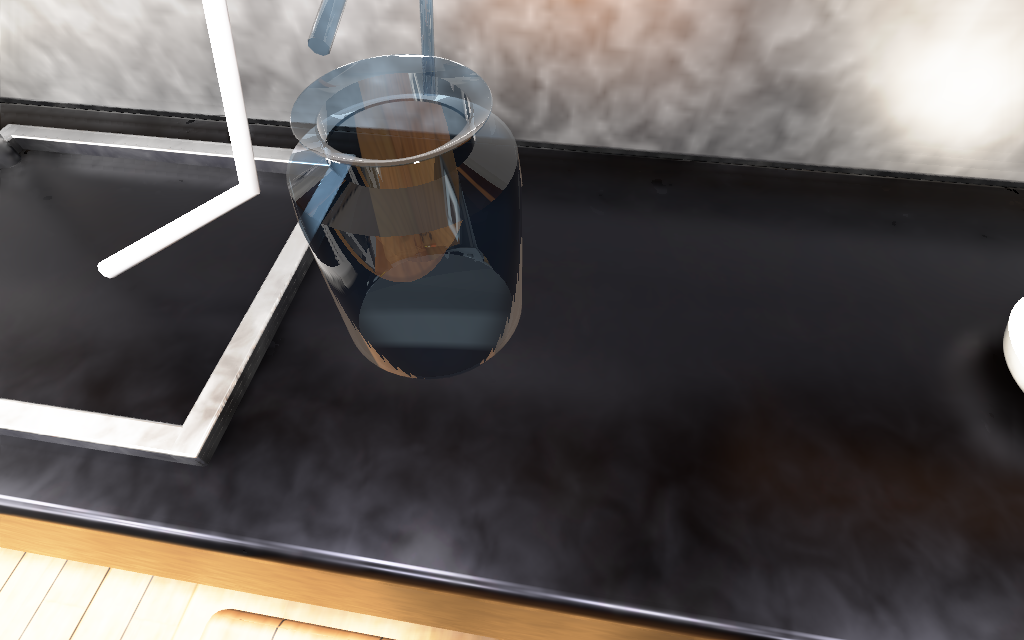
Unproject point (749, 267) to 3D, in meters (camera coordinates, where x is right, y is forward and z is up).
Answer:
(0.383, 0.833, 0.085)

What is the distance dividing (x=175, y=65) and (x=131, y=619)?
1.36 meters

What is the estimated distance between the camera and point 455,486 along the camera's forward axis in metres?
0.63

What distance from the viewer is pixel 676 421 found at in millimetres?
679

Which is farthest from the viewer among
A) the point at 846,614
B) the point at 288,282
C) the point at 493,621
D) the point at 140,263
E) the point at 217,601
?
the point at 217,601

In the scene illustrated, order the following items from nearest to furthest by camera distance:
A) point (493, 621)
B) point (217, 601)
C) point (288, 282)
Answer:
point (288, 282) < point (493, 621) < point (217, 601)

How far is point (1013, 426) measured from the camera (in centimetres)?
66.8

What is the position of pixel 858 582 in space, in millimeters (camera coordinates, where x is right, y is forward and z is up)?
(380, 565, -288)

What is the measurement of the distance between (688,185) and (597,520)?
2.081 ft

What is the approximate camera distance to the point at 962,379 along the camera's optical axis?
0.71 metres

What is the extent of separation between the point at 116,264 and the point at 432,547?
0.63 meters

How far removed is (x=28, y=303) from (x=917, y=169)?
144.9 cm

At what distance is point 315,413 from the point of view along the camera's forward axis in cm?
69.3

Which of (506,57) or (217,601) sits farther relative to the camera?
(217,601)

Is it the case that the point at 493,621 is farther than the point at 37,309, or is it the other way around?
the point at 493,621

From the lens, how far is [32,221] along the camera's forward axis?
0.92 m

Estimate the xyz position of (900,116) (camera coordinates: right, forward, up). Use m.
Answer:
(0.594, 0.789, 0.311)

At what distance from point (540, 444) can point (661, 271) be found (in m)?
0.35

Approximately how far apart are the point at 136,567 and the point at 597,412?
1264 mm

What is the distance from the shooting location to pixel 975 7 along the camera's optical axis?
66.2 cm

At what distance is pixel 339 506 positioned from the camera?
62.1cm

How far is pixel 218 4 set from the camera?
619 mm
